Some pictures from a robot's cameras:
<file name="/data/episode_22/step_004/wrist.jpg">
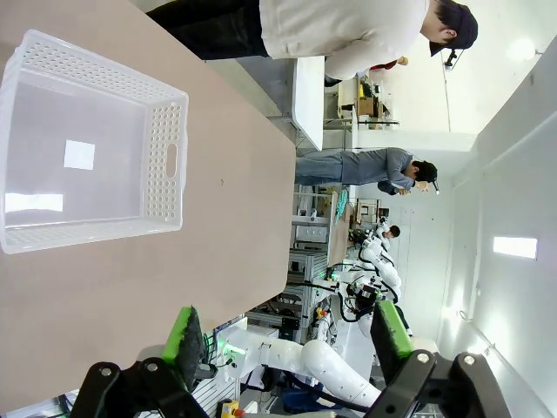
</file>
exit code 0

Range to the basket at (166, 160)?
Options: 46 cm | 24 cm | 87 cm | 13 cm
46 cm
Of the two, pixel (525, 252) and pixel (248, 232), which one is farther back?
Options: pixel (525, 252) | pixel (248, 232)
pixel (525, 252)
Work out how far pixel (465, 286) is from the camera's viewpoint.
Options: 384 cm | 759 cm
384 cm
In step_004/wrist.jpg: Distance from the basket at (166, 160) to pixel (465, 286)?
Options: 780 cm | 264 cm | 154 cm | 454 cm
454 cm
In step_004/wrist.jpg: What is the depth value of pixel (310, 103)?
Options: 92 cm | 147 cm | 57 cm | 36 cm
147 cm
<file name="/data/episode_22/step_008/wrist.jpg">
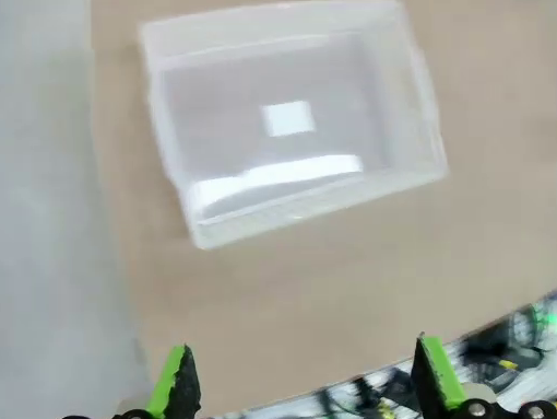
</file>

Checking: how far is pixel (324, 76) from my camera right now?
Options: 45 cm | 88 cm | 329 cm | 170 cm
45 cm
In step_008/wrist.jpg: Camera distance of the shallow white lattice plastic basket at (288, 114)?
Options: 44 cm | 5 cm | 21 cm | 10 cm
44 cm
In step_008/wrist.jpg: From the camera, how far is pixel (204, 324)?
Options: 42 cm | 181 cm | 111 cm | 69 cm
42 cm
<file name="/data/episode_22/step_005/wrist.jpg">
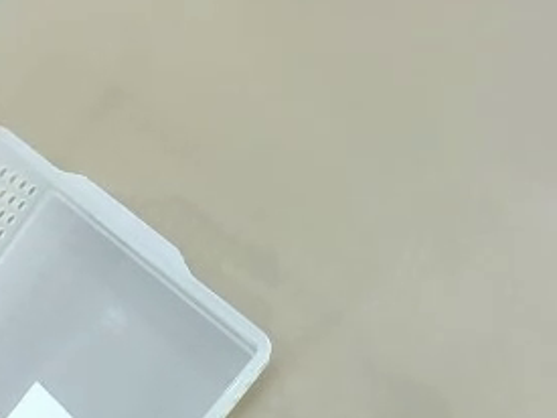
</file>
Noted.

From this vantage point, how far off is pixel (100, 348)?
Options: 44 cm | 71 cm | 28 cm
44 cm
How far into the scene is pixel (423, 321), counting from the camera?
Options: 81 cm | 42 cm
42 cm
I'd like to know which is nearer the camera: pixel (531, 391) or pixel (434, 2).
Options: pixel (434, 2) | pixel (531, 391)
pixel (531, 391)
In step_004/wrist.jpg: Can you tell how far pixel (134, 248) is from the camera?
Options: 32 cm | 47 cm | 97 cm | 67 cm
47 cm
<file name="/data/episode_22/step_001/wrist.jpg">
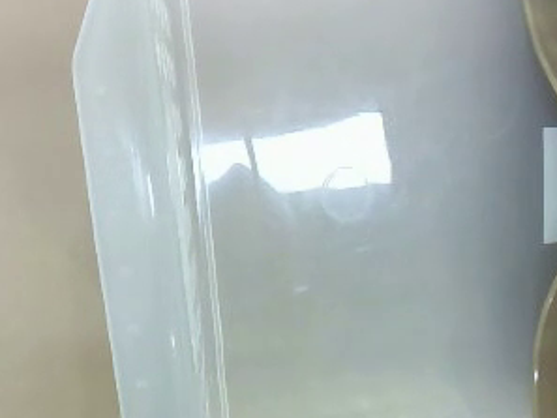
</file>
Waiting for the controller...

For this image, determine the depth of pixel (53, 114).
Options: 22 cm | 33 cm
22 cm
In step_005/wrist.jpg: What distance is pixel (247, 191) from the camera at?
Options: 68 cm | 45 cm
45 cm
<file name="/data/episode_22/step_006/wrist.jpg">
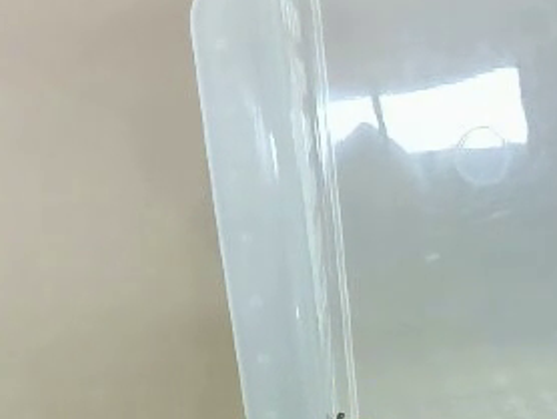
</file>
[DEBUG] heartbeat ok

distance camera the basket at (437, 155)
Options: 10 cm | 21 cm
21 cm
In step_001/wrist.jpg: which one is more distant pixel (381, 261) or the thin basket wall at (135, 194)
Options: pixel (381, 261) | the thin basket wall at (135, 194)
pixel (381, 261)
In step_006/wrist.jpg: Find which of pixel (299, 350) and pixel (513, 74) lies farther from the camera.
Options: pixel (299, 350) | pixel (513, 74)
pixel (513, 74)
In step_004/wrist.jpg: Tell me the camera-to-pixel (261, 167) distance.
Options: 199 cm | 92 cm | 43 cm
92 cm
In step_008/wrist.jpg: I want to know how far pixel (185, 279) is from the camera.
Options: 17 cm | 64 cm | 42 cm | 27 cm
42 cm
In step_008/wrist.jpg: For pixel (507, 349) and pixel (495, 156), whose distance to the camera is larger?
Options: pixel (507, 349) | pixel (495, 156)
pixel (507, 349)
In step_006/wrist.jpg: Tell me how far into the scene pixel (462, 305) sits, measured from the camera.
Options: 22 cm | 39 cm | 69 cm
22 cm
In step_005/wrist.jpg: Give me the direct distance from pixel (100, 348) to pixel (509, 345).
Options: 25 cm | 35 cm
25 cm
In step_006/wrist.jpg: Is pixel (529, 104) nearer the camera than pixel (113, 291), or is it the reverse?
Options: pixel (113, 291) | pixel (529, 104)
pixel (529, 104)
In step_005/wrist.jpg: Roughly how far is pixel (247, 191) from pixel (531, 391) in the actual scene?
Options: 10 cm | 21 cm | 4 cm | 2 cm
21 cm
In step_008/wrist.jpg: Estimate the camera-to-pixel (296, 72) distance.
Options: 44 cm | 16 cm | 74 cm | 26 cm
44 cm
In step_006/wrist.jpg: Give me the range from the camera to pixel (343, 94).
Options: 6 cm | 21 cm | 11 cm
21 cm
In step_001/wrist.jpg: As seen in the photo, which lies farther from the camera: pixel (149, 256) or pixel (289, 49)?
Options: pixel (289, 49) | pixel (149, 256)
pixel (289, 49)
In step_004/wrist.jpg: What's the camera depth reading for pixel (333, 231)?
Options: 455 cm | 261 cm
261 cm
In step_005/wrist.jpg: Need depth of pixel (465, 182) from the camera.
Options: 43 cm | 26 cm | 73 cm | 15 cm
43 cm
